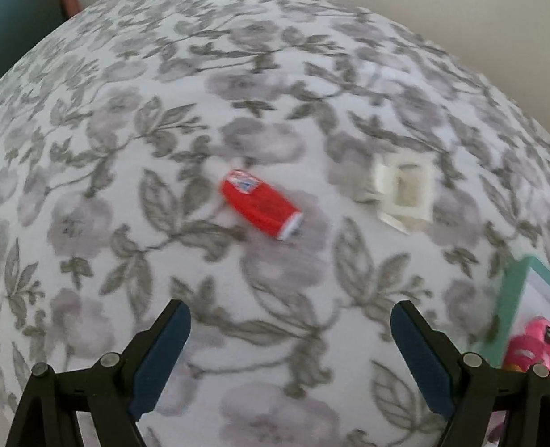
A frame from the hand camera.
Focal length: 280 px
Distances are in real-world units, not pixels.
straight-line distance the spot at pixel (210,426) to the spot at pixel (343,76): 0.318 m
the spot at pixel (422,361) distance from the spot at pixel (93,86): 0.379 m
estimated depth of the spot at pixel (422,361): 0.075 m
